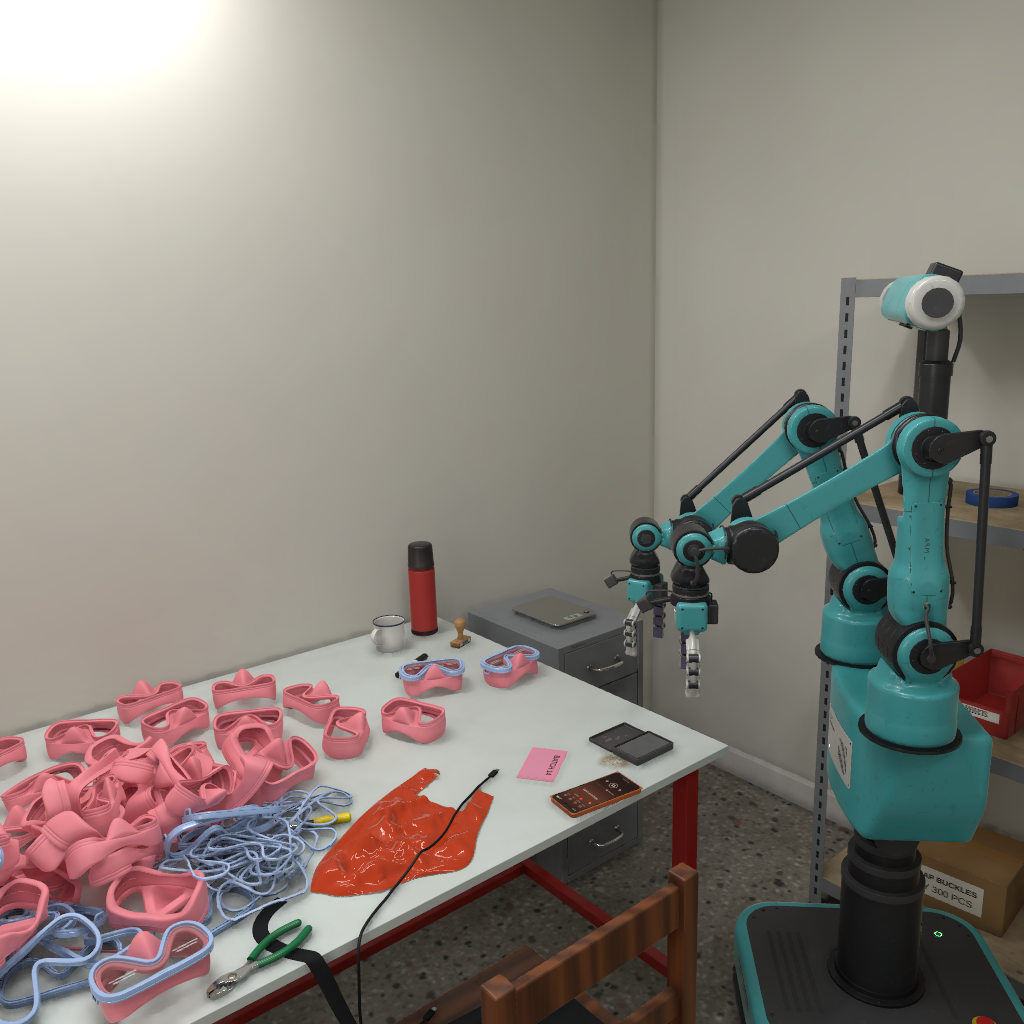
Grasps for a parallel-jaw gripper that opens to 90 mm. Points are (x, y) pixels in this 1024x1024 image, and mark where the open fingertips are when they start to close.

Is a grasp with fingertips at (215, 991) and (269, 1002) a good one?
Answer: No

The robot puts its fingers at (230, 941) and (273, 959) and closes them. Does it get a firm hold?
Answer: No

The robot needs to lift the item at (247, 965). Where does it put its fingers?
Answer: [[250, 945], [289, 965]]

